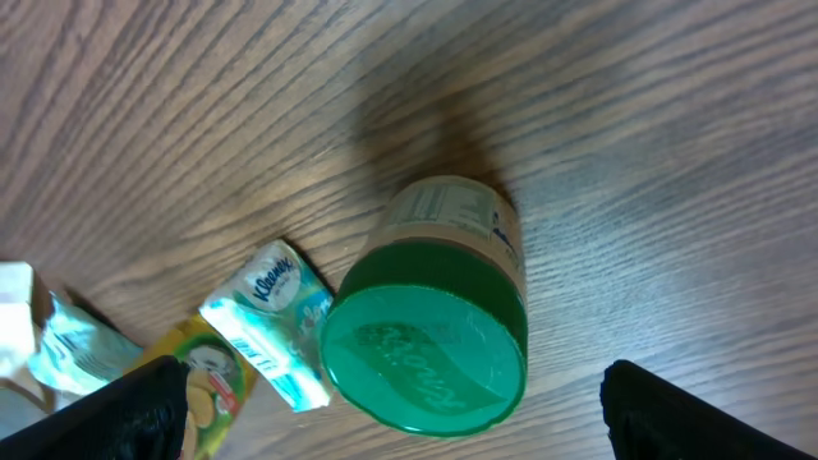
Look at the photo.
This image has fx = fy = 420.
* **depth to the round container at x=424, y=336:** 4.8 inches.
* **left/right shift for the round container:** 0.2 inches right.
